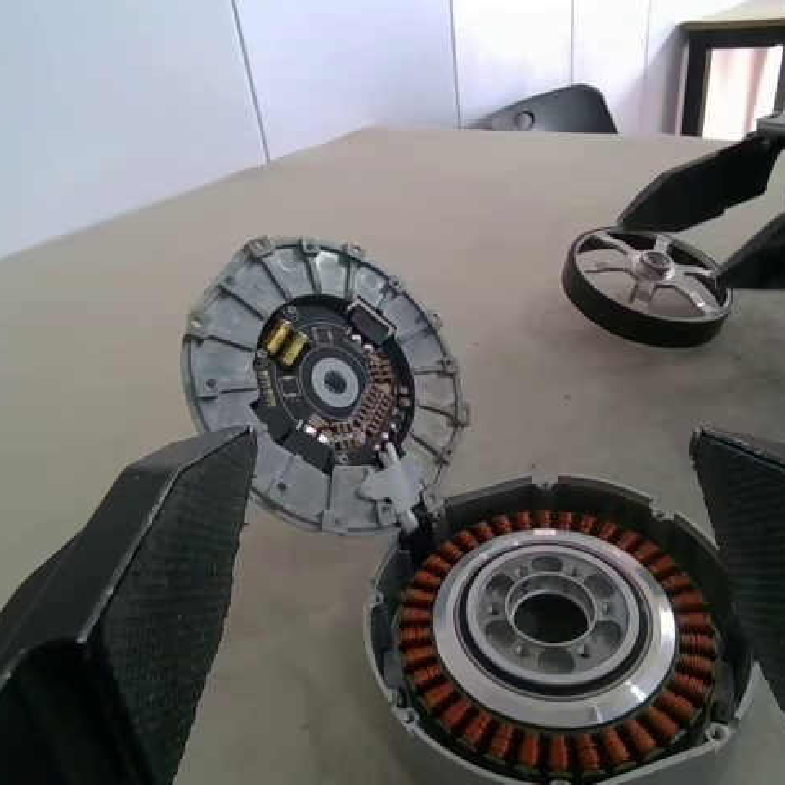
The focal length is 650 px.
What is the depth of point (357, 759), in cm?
15.4
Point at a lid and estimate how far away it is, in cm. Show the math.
Position in the image: (309, 347)
Endpoints: (216, 277), (440, 502)
Span in pixels = sqrt((440 - 216)**2 + (502 - 277)**2) = 317 px
Physical span ~ 8.3 cm
Depth = focal length * physical span / span in pixels = 650 * 8.3 / 317 = 17.0 cm
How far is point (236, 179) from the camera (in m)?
0.67
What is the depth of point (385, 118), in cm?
84.3
